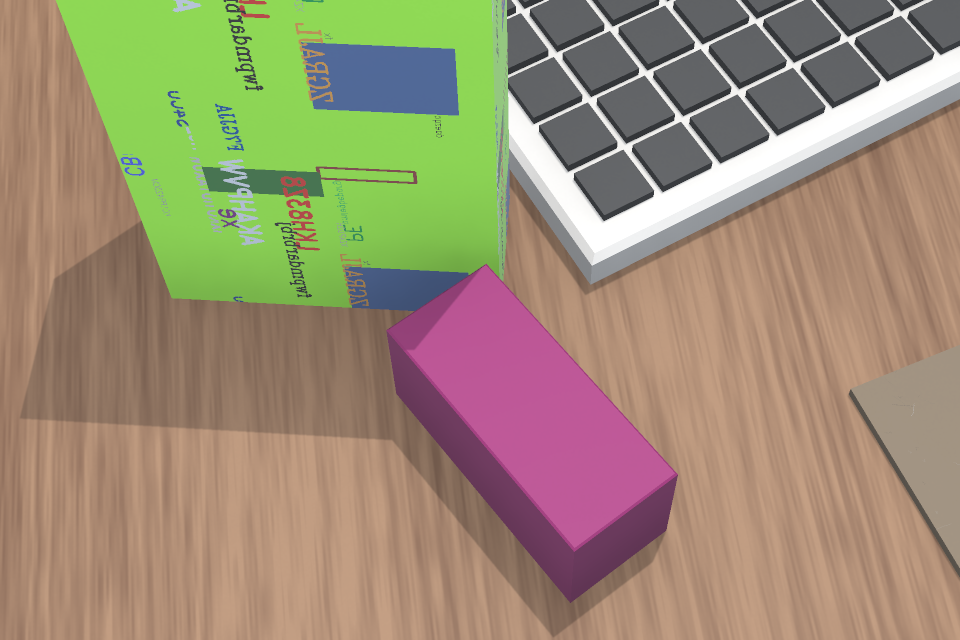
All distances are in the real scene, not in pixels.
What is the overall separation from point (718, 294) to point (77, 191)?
7.33 inches

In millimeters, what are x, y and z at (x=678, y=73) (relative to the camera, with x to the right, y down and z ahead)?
(57, -71, 446)

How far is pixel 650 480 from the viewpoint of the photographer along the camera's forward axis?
0.364 meters

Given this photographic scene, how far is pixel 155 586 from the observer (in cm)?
39.2

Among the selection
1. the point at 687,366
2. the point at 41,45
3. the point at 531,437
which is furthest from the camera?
the point at 41,45

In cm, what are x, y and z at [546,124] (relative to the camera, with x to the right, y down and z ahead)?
(1.9, -5.5, 43.9)

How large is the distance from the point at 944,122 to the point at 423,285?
0.164 m

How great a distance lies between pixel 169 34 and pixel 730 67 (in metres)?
0.180

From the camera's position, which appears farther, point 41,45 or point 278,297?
point 41,45

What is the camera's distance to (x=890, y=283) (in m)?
0.430

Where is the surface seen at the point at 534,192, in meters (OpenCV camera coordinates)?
(0.015, -0.036, 0.438)

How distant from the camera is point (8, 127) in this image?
46.4cm

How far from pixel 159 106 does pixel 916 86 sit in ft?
0.716

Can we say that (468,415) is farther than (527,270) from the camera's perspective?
No

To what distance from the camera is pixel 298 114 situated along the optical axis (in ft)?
1.161

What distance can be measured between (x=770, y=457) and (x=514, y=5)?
0.507 ft

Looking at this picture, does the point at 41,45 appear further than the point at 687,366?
Yes

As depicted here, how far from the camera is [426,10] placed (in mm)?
320

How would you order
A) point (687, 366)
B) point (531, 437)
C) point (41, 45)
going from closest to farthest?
point (531, 437)
point (687, 366)
point (41, 45)

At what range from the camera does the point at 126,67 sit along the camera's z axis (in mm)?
344

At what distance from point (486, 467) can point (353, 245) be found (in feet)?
0.224

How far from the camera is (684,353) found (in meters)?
0.421

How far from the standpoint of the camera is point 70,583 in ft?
1.289
